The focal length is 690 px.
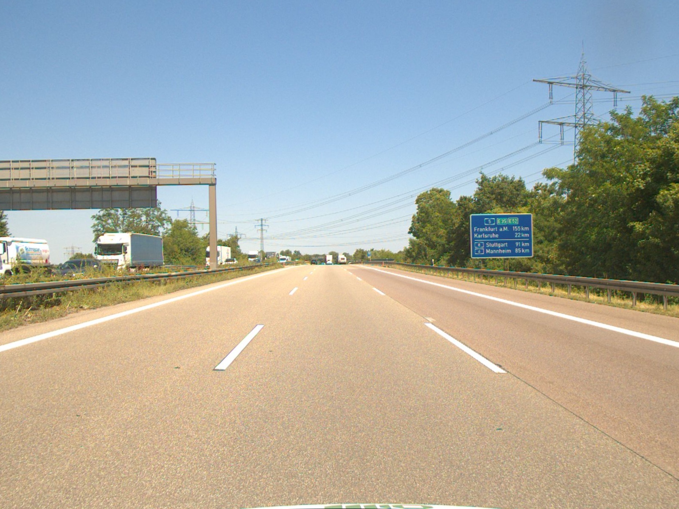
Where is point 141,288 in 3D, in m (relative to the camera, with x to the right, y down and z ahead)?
(-7.59, 1.25, 26.29)

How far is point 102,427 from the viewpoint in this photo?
20.0 feet

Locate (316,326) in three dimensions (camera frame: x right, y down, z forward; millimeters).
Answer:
(-496, 1479, 14827)

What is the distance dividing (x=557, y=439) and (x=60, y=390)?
5.44 meters

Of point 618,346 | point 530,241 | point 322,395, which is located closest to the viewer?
point 322,395

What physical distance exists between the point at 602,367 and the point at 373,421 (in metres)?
4.50

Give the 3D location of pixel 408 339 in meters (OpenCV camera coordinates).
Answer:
(1.26, 1.48, 12.46)

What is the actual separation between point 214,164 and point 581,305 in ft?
115

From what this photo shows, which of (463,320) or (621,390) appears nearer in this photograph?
(621,390)

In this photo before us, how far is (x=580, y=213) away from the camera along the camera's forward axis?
1450 inches

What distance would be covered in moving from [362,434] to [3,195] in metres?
51.7

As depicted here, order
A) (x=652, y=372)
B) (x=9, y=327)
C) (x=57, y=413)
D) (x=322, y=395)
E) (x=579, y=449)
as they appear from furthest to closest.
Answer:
(x=9, y=327)
(x=652, y=372)
(x=322, y=395)
(x=57, y=413)
(x=579, y=449)

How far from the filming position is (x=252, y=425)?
243 inches

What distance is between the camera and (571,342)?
12.1 m

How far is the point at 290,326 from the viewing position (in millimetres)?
14722

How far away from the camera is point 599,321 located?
641 inches

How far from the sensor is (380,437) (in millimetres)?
5875

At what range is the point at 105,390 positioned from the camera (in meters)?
7.76

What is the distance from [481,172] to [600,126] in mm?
27568

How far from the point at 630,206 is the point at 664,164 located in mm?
2736

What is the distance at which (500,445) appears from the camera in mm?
5569

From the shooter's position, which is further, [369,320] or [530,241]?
[530,241]

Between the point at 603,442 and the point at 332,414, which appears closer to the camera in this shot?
the point at 603,442
